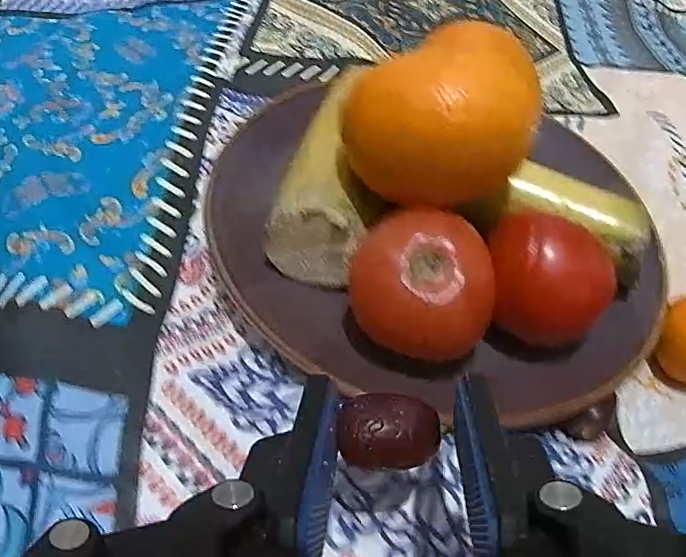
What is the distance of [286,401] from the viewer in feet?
0.560

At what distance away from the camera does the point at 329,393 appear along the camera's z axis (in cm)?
11.2

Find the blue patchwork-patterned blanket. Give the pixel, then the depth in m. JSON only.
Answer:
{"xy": [23, 175], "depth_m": 0.221}

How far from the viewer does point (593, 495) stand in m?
0.075

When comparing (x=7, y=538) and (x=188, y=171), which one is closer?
(x=7, y=538)

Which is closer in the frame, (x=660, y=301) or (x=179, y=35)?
(x=660, y=301)

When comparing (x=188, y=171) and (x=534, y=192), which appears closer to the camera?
(x=534, y=192)

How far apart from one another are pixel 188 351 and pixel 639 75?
367mm

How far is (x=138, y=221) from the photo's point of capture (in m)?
0.217

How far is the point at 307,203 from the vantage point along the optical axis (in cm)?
18.1

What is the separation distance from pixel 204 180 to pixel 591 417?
0.180 metres

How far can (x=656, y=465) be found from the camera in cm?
17.2

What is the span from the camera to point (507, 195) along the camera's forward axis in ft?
0.657

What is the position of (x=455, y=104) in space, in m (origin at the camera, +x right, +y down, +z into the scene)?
(0.033, -0.051, 0.153)

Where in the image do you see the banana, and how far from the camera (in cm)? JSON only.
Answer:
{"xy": [308, 211], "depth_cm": 17.9}

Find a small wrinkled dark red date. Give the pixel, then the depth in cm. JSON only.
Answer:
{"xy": [386, 431], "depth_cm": 12.4}

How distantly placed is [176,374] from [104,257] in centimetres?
6.3

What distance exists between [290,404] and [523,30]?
0.347 meters

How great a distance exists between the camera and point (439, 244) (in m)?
0.161

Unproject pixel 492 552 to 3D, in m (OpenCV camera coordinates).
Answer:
(0.022, 0.042, 0.074)
